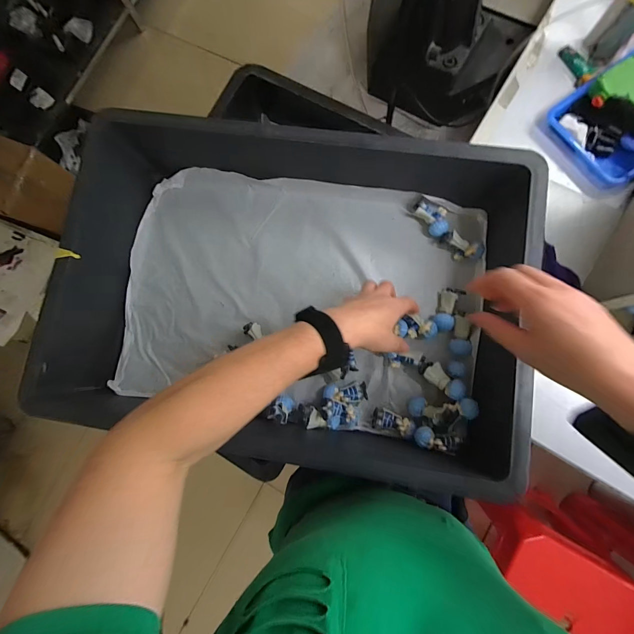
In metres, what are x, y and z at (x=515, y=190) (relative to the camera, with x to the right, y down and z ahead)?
(0.250, -0.160, 0.393)

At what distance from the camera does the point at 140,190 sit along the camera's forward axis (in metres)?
0.483

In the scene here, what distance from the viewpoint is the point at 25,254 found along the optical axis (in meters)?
1.100

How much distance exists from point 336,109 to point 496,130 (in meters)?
0.290

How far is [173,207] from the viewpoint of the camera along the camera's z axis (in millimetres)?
510

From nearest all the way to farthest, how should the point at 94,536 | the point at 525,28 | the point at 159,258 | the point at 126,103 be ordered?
the point at 94,536 → the point at 159,258 → the point at 525,28 → the point at 126,103

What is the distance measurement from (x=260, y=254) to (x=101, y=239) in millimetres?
216

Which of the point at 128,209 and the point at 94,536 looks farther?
the point at 128,209

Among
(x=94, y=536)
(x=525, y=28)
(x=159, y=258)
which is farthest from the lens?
(x=525, y=28)

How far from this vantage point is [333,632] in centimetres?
17.0

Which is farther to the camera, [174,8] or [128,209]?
[174,8]

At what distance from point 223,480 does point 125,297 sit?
315 mm

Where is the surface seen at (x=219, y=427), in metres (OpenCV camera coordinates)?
(-0.076, 0.086, 0.243)

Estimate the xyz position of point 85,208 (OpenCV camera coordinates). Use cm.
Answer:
(-29.9, -14.1, 40.4)

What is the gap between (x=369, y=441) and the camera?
44.3 centimetres

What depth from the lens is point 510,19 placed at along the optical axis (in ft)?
2.126

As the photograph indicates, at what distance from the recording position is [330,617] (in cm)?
17.5

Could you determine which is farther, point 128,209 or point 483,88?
point 483,88

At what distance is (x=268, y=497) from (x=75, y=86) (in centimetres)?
181.7

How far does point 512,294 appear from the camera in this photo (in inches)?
10.65

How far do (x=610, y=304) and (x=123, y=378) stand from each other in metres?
0.684

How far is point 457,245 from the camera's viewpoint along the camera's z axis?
1.496ft

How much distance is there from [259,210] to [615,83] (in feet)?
1.966
